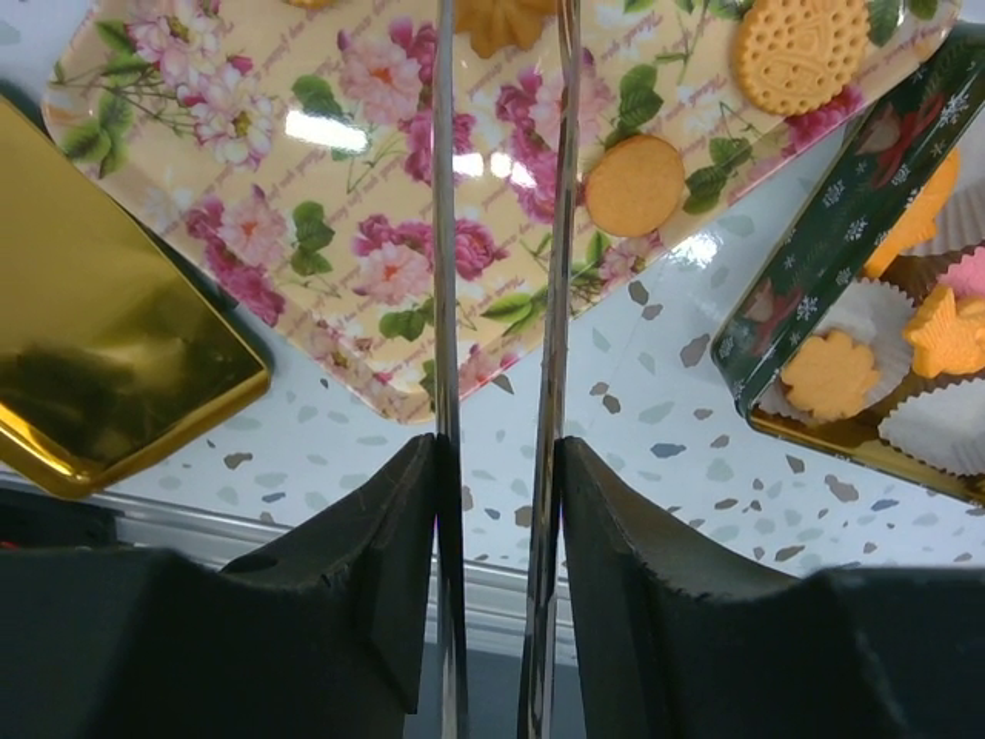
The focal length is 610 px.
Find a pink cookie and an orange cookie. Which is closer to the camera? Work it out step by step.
Pink cookie: pixel (959, 284), depth ≈ 26.7 cm
Orange cookie: pixel (798, 50), depth ≈ 22.1 cm
Compare the depths: 22.1 < 26.7
Closer to the camera: orange cookie
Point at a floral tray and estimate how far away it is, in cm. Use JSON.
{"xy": [257, 130], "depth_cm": 24.8}
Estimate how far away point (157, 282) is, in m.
0.29
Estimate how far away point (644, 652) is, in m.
0.07
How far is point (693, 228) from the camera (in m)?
0.26
